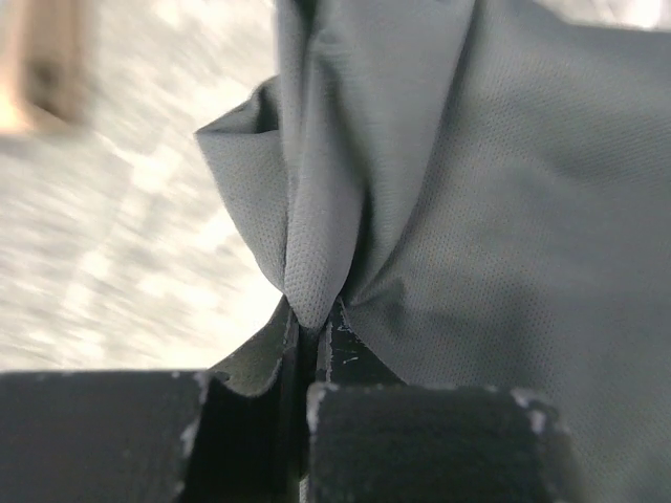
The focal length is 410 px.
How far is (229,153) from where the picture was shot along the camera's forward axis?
0.457 feet

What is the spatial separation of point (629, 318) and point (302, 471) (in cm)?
12.6

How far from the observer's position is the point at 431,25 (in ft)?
0.443

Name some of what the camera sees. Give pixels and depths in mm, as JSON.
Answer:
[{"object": "grey cloth", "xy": [316, 263], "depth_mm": 116}]

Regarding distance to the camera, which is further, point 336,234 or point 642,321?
point 642,321

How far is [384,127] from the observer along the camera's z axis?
129 millimetres

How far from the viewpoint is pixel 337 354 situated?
0.293ft

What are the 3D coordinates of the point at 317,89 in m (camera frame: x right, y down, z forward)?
(-0.005, -0.053, 0.132)

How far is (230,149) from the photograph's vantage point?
5.49 inches

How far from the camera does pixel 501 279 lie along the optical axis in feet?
0.479

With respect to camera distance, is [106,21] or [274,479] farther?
[106,21]

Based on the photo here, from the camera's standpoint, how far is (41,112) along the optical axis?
0.628ft

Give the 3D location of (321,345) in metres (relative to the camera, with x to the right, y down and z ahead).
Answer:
(-0.003, 0.021, 0.096)

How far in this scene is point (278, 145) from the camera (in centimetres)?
13.7

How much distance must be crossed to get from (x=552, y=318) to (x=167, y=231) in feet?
0.575

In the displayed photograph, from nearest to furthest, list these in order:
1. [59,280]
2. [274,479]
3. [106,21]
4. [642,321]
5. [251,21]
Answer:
1. [274,479]
2. [642,321]
3. [251,21]
4. [106,21]
5. [59,280]

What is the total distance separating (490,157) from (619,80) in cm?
4.4

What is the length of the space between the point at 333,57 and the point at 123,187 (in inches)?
5.39
